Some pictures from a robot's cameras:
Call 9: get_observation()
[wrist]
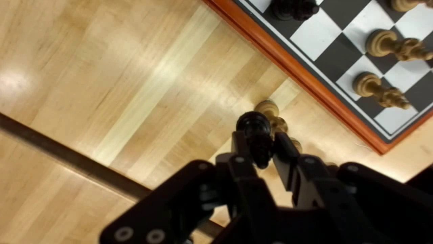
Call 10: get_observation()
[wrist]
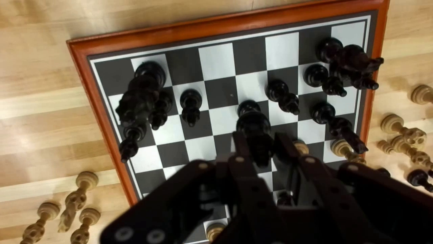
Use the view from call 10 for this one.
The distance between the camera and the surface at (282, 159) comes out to 15.1 centimetres.
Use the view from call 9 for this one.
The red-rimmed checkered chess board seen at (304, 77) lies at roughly 28.1 centimetres from the camera.
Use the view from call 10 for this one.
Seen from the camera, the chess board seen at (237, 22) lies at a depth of 28.1 centimetres.
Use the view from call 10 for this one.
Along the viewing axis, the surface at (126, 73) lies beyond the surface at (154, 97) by 4.7 centimetres.
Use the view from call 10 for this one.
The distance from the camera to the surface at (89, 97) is 30.6 centimetres.
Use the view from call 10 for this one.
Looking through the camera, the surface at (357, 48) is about 24.8 centimetres away.
